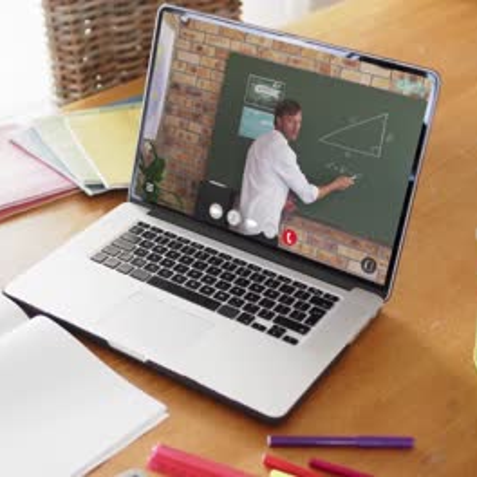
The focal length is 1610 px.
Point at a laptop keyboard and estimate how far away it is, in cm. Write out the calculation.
Pixel: (217, 282)
Opposite edges: (111, 243), (320, 318)
Apparent span = sqrt((320 - 111)^2 + (318 - 243)^2) = 222 px
Physical span: about 23.5 cm
Depth = focal length * physical span / apparent span = 1610 * 23.5 / 222 = 170.4 cm
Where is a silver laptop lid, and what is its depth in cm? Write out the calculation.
Pixel: (282, 143)
Opposite edges: (149, 78), (409, 205)
Apparent span = sqrt((409 - 149)^2 + (205 - 78)^2) = 289 px
Physical span: about 30.3 cm
Depth = focal length * physical span / apparent span = 1610 * 30.3 / 289 = 168.8 cm
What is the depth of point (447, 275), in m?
1.735
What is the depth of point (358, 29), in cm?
233.1
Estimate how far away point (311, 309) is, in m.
1.654
